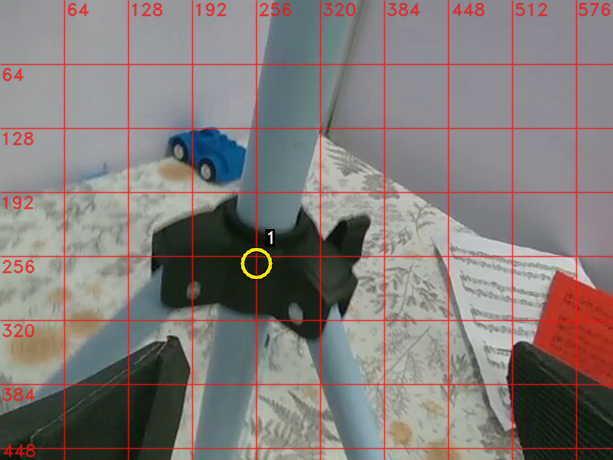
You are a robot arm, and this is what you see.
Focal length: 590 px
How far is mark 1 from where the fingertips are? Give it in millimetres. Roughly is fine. 42
